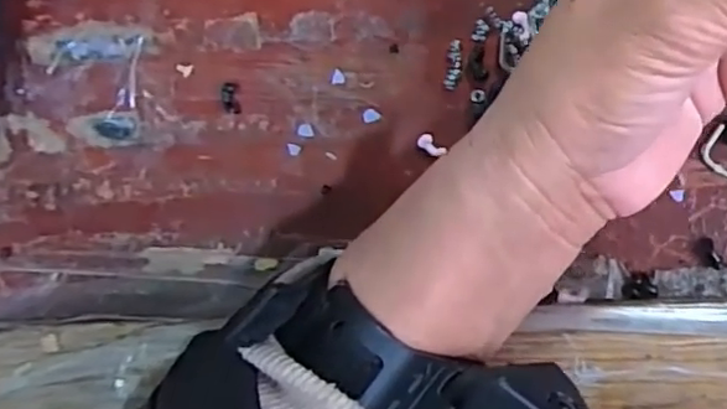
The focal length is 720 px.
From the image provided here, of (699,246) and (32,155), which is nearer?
(699,246)

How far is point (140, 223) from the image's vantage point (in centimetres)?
30.7

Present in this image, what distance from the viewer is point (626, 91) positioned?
0.166 m

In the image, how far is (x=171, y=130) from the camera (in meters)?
0.297

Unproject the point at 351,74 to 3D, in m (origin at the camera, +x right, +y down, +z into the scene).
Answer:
(-0.003, -0.050, 0.277)

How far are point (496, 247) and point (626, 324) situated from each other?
8.3 cm

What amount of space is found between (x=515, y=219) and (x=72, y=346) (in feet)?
0.622

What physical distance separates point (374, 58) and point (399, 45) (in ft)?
0.035

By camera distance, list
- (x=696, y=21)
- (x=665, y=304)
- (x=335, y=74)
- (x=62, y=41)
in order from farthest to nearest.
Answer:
1. (x=62, y=41)
2. (x=335, y=74)
3. (x=665, y=304)
4. (x=696, y=21)

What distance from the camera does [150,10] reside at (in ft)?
0.969

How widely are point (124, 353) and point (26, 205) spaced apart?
74 mm

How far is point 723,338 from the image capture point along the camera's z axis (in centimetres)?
23.9

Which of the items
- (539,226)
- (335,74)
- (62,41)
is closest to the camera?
(539,226)

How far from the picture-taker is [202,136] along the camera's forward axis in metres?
0.294

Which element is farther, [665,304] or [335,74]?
[335,74]

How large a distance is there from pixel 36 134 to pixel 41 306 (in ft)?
0.221

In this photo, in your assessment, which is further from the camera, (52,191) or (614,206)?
(52,191)

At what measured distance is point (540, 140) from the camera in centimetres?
18.0

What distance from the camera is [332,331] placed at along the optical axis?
0.688 feet

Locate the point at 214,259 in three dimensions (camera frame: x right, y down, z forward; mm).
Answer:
(-54, 20, 301)

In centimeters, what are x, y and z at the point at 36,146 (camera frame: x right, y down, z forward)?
(-12.4, -2.4, 31.6)

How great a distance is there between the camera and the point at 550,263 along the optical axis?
20.5 centimetres

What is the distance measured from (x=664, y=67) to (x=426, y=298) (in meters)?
0.088
